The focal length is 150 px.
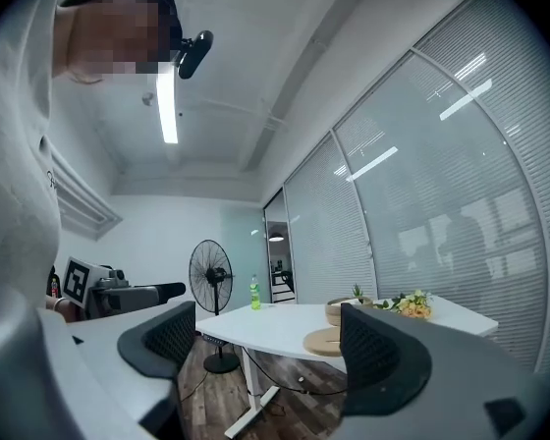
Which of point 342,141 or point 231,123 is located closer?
point 342,141

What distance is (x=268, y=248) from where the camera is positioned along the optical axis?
2.749 meters

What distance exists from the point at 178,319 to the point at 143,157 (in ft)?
11.804

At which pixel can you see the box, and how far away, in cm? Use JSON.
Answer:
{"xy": [333, 313], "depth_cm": 51.9}

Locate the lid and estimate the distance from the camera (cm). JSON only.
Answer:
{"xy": [323, 343], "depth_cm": 36.2}

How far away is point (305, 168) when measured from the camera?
72.04 inches

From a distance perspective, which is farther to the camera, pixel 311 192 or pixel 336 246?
pixel 311 192

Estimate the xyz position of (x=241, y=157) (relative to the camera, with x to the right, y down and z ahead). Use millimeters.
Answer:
(-687, -1306, 2944)

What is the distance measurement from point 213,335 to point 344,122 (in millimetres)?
1886

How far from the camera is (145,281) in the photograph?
5.671ft

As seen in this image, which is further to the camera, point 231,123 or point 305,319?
point 231,123

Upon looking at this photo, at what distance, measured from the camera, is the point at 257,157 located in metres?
3.160

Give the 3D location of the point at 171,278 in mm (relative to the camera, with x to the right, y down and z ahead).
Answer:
(-1632, 905, 1921)

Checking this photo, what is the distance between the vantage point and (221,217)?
2621 millimetres

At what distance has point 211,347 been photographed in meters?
1.495

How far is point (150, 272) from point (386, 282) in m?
2.928

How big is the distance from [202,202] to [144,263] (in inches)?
57.63

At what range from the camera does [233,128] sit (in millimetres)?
2389

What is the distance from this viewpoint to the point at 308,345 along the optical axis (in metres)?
0.355
